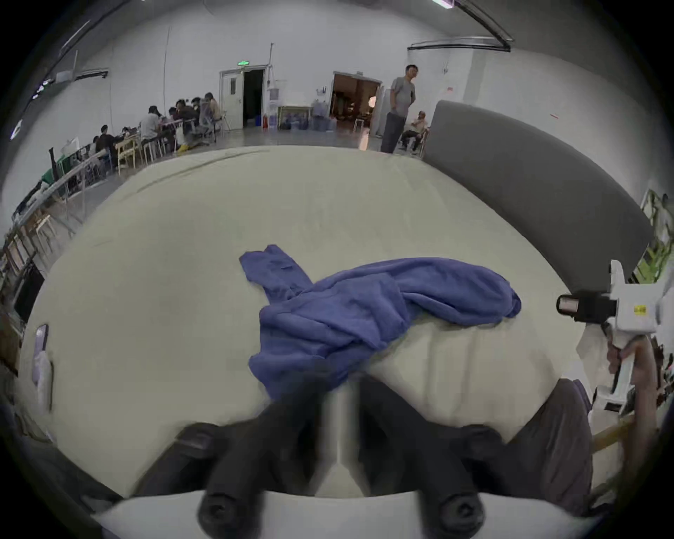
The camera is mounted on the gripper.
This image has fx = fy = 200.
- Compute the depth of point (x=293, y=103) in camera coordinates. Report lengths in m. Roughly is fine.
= 4.6
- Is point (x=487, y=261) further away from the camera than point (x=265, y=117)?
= No.
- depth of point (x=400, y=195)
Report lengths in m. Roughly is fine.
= 0.7
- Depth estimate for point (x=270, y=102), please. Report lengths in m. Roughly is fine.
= 4.3
